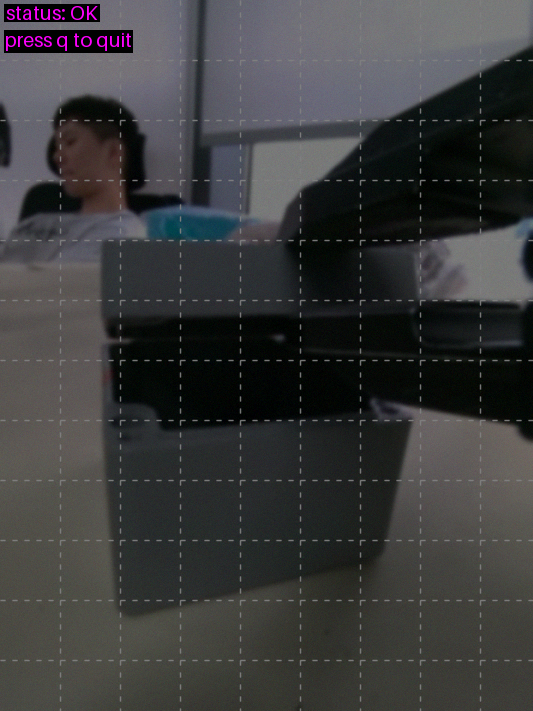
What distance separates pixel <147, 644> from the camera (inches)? 3.4 inches
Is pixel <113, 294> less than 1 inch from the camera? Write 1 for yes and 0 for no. 0
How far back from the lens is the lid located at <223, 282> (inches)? 3.4 inches
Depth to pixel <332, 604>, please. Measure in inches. 3.8 inches
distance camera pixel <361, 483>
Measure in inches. 3.9 inches
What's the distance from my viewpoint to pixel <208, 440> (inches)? 3.3 inches
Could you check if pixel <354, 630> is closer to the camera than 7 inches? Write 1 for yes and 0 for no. 1
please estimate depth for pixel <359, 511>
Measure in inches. 4.1 inches
